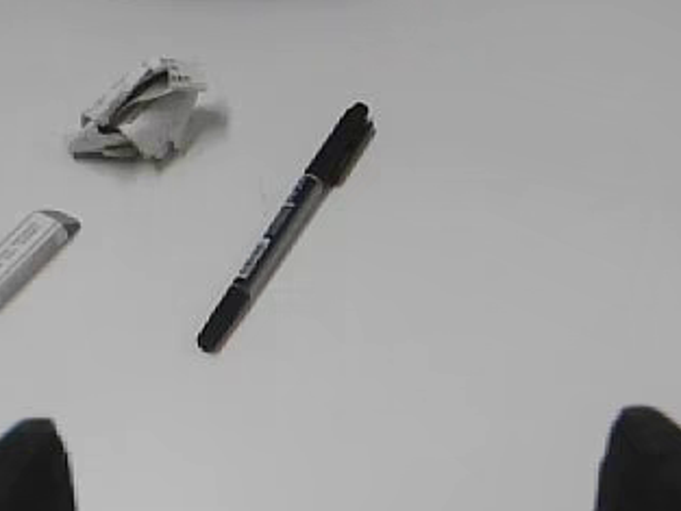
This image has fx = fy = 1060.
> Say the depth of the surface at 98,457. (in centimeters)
Roughly 37.9 cm
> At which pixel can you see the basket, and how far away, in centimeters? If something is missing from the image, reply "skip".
skip
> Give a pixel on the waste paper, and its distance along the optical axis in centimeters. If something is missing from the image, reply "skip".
140,114, 45.2 cm
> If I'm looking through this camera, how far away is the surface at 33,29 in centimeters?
Roughly 52.9 cm
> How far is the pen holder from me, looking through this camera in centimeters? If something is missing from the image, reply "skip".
skip
